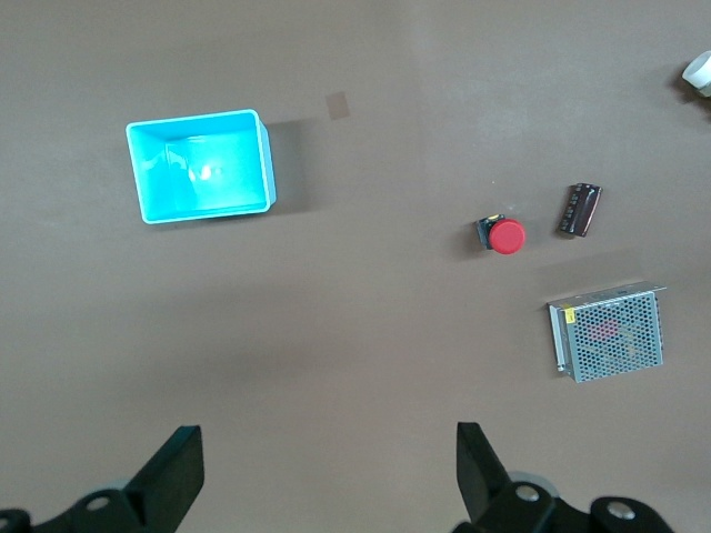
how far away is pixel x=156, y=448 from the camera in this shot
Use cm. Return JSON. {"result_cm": 60.2}
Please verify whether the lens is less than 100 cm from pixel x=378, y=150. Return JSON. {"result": true}
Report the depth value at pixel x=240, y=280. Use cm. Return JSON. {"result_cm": 55.6}
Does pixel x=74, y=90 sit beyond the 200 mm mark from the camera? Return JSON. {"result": true}
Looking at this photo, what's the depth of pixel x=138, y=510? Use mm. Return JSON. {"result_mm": 109}
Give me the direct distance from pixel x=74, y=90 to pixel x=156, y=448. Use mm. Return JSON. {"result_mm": 480}
